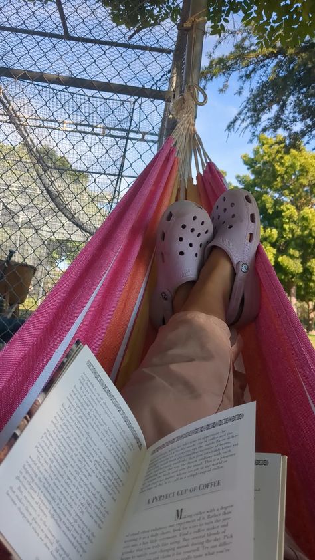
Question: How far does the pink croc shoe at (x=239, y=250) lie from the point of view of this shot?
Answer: 49.0 in

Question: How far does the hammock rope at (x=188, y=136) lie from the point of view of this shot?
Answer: 56.7 in

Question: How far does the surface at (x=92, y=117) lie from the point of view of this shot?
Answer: 70.6 in

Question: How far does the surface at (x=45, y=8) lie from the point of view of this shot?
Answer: 68.2 in

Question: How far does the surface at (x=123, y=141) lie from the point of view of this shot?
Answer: 72.3 in

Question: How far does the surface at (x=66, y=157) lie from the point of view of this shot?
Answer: 71.7 in

